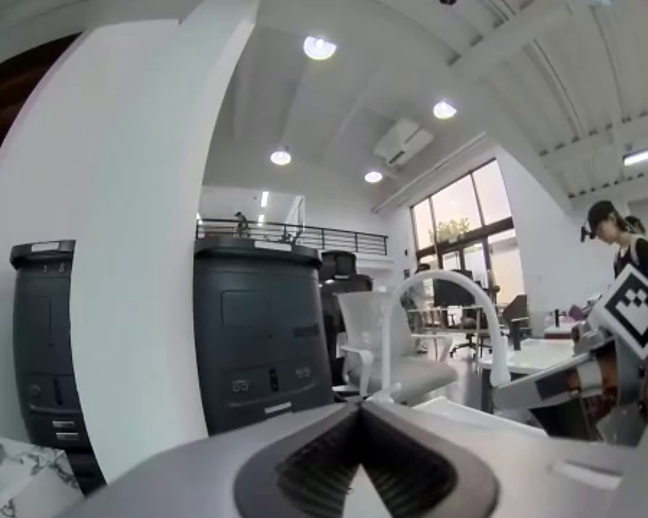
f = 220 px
Locate the faucet with one point.

x=497, y=345

What's the range from the camera to the point at x=453, y=221? Give it in m. No need to be exact. Just the number.

5.4

Is the point at x=504, y=300 located more distant from the camera compared to the point at x=189, y=410?

yes

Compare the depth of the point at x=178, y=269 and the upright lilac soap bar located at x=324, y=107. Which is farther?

not in the image

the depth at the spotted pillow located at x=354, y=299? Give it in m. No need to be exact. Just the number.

spotted pillow not found

